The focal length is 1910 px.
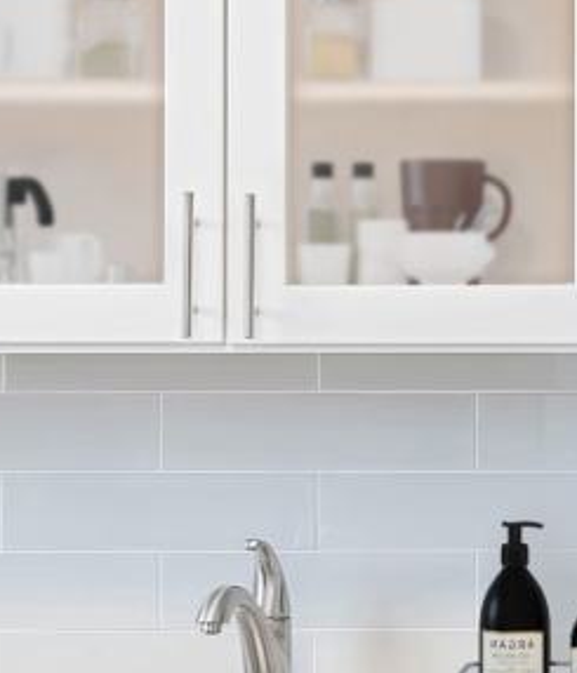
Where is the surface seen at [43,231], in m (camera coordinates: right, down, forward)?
(-0.27, -0.12, 2.13)

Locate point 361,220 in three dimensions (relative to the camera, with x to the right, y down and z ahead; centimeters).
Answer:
(8, -13, 214)

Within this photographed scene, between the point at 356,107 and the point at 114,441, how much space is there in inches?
23.1

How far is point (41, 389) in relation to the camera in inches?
96.5

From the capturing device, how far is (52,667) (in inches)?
96.2

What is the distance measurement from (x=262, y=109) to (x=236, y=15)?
11cm

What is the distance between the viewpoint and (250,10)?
2.11m

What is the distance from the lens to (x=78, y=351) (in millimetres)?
2123

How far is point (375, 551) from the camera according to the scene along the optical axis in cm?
247

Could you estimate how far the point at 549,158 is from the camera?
2.15 meters

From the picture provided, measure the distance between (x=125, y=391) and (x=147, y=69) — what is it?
499mm

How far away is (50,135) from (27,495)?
1.77ft

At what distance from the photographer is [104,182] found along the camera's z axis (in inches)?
83.7

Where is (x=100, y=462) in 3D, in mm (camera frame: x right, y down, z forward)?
(-243, 163, 2454)

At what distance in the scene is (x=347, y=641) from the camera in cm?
246

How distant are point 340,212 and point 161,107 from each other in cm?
23

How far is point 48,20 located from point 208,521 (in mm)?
696

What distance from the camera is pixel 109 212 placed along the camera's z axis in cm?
212
